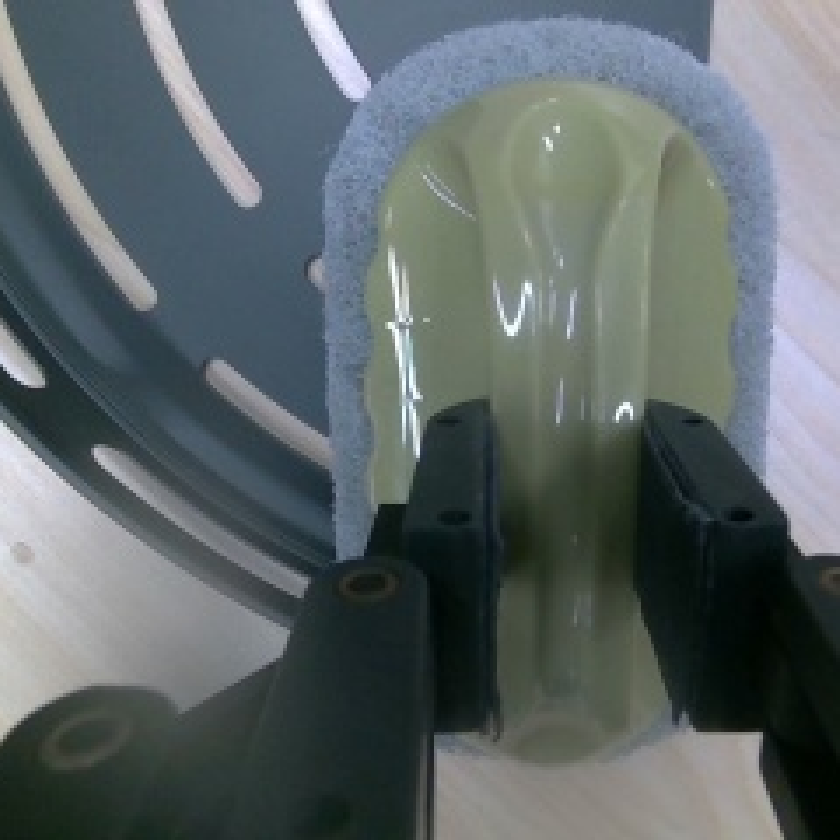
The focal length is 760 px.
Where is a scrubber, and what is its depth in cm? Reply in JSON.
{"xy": [551, 253], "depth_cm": 9.6}
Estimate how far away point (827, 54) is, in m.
0.196
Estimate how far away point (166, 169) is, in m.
0.201
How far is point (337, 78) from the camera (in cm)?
19.8
